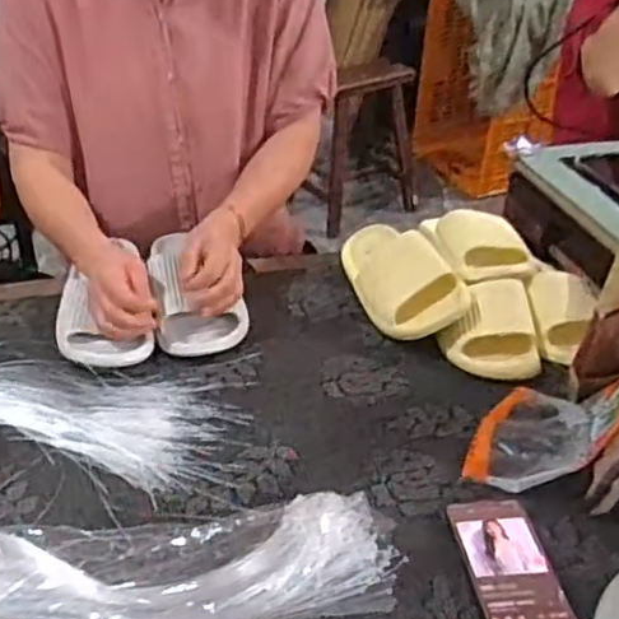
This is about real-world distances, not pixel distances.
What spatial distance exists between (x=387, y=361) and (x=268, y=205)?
27.5 centimetres

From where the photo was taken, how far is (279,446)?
0.79m

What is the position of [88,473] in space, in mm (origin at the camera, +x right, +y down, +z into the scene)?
(-218, 161, 738)

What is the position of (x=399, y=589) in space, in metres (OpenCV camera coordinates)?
(0.075, 0.235, 0.636)

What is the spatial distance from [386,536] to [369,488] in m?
0.10

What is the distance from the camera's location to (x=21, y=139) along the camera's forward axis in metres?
1.07

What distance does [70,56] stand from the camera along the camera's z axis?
3.461ft

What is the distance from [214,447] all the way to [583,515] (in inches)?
13.98

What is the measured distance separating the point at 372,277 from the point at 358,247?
9.2 centimetres

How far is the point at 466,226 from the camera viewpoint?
1.05 metres

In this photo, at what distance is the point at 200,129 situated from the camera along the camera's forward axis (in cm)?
111.2

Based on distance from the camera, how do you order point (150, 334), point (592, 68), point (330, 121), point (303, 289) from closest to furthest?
point (150, 334) < point (303, 289) < point (592, 68) < point (330, 121)

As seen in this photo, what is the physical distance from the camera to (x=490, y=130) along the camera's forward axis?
2.79 meters

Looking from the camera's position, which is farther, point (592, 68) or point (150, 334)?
point (592, 68)

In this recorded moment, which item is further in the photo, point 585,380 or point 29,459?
point 585,380

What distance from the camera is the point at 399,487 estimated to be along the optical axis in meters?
0.76

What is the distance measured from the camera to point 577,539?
705 millimetres

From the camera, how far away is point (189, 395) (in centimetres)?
85.3

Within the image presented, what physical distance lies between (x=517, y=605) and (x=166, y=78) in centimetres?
80.0

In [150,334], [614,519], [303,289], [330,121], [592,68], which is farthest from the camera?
[330,121]

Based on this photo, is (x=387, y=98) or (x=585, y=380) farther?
(x=387, y=98)

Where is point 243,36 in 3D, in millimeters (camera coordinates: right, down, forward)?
(-91, -354, 1087)

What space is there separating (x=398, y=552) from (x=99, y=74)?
2.463 feet
